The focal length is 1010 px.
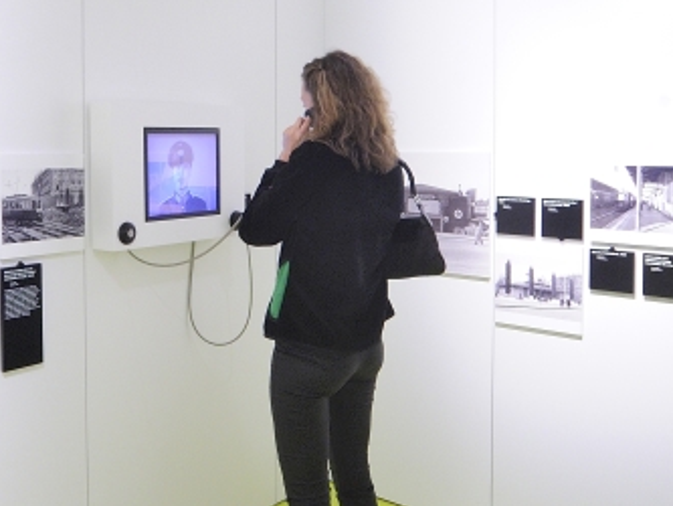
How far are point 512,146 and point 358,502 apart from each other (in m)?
1.84

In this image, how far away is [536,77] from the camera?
4428 millimetres

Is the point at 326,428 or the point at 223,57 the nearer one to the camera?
the point at 326,428

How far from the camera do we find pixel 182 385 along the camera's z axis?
4207mm

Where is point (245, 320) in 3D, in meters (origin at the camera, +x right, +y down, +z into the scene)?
(-0.43, 0.31, 4.61)

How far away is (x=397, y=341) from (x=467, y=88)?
1.22 meters

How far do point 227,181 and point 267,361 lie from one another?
3.12 ft

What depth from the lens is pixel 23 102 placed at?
337 cm

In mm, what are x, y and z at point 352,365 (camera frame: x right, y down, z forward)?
(38, 344, 3109)

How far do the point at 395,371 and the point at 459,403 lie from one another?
38cm

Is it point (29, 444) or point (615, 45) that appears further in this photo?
point (615, 45)

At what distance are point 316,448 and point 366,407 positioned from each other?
1.02 feet

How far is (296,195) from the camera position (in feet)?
10.1

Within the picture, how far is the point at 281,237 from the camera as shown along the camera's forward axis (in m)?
3.12

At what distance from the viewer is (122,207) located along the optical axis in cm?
368

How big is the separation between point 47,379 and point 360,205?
1.31 m

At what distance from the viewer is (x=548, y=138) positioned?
4398 millimetres

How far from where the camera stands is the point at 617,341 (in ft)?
13.9

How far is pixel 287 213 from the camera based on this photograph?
10.1 ft

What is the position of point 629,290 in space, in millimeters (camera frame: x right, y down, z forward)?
(1121, 154, 4179)

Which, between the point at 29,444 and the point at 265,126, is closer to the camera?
the point at 29,444
